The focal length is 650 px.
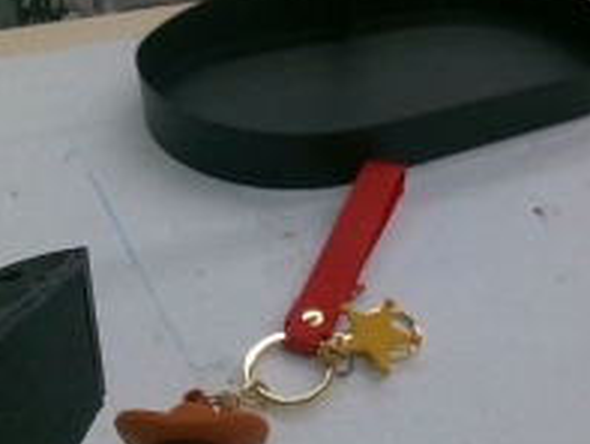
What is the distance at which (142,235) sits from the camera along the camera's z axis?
272 mm

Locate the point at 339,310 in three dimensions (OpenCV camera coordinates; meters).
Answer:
(0.016, 0.032, 0.231)

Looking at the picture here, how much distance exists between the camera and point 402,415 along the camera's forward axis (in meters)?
0.206

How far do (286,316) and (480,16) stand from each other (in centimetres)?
31.5

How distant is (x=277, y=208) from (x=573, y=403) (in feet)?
0.470

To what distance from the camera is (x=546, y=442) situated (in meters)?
0.198

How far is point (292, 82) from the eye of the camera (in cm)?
37.3

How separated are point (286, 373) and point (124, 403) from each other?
0.172ft

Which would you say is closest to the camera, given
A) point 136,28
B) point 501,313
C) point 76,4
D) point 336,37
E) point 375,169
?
point 501,313

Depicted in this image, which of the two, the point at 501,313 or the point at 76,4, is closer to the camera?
the point at 501,313

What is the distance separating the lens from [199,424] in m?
0.169

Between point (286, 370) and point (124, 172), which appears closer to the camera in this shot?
point (286, 370)

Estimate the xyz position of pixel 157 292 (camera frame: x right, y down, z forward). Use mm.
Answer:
(-51, 27, 247)

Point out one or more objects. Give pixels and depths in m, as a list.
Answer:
- black oval tray [384, 76]: 0.382 m

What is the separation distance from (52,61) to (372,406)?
28.6 cm

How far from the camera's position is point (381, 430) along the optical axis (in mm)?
201

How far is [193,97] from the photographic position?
354 millimetres

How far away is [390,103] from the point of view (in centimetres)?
35.8
